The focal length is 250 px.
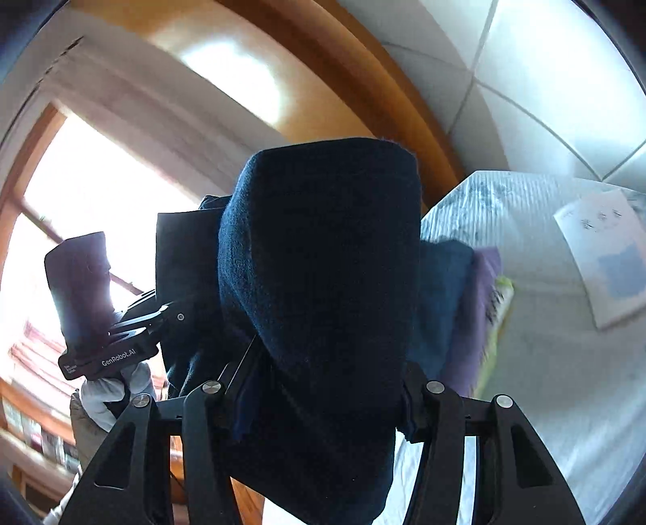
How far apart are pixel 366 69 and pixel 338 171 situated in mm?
478

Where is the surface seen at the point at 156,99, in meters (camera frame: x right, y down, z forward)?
(-0.737, -0.774, 0.714)

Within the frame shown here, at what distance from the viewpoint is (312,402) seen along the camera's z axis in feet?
0.280

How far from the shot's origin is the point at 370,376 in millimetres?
79

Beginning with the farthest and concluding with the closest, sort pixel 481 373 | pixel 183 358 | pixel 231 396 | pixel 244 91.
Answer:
pixel 244 91 → pixel 481 373 → pixel 183 358 → pixel 231 396

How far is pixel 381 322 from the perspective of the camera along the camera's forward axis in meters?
0.078

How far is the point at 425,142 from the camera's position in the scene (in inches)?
18.72

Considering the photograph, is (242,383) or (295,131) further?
(295,131)

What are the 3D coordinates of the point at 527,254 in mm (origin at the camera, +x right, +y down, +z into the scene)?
(309, -29, 278)

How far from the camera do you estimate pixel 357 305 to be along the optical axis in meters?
0.078

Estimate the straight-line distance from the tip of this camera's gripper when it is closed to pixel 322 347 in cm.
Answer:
5.0

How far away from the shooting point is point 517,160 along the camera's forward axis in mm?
421

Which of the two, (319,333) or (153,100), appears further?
(153,100)

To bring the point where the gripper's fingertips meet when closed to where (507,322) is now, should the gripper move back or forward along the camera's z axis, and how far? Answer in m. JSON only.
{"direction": "forward", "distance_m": 0.137}

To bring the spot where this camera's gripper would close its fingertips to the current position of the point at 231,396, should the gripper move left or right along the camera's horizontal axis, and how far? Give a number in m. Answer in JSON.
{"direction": "left", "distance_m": 0.031}

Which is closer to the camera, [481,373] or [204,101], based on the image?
[481,373]

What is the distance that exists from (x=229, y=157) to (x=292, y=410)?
116.0 centimetres

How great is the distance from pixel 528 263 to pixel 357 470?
1.184 ft

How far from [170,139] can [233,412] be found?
1.178 m

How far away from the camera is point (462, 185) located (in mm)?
436

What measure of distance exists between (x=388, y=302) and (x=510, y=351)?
0.298 metres

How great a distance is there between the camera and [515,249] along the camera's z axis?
0.973 ft

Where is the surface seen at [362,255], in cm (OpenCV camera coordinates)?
(1.3, -0.5, 7.6)

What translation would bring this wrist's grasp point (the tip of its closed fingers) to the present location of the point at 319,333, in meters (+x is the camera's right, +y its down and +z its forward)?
(-0.002, -0.017, -0.048)

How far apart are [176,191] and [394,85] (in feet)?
3.255

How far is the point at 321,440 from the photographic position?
3.35 inches

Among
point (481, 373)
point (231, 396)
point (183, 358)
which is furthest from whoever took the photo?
point (481, 373)
